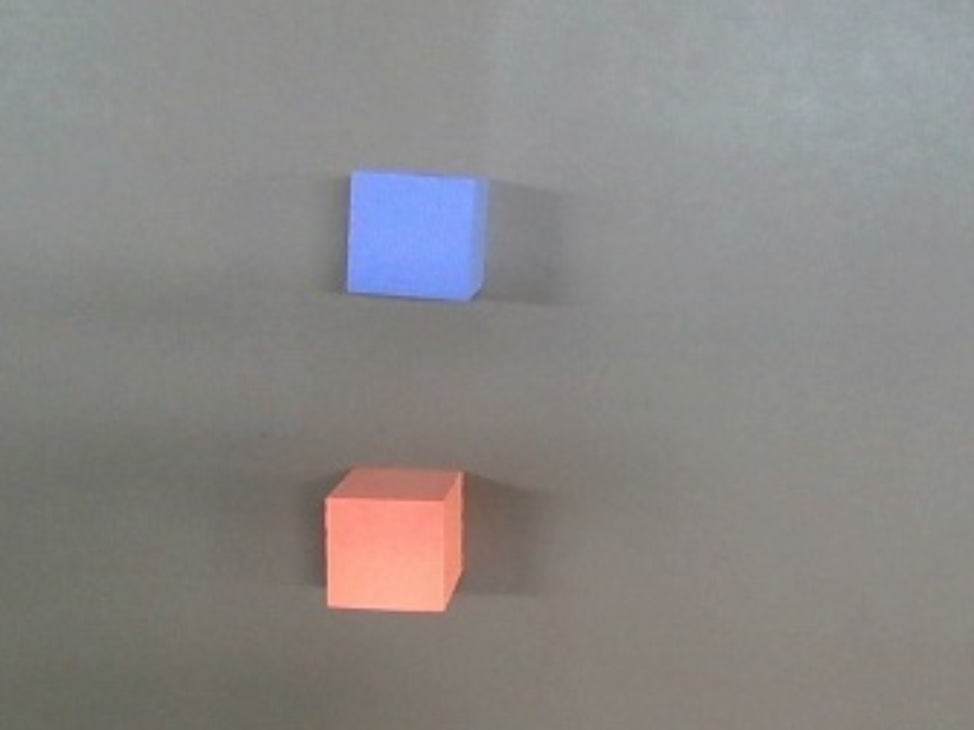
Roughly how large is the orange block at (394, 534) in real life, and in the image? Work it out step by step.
Physical size ≈ 7.5 cm
Opposite edges: (394, 470), (394, 609)
Size in pixels = 609 − 470 = 139 px
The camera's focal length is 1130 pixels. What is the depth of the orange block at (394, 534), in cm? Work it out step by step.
Distance = focal length × physical size / size in pixels = 1130 × 7.5 / 139 = 61.0 cm
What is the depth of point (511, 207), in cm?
61.3
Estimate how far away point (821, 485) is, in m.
0.638
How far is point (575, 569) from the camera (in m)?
0.649
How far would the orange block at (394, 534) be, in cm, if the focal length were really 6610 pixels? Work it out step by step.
Distance = focal length × physical size / size in pixels = 6610 × 7.5 / 139 = 356.7 cm
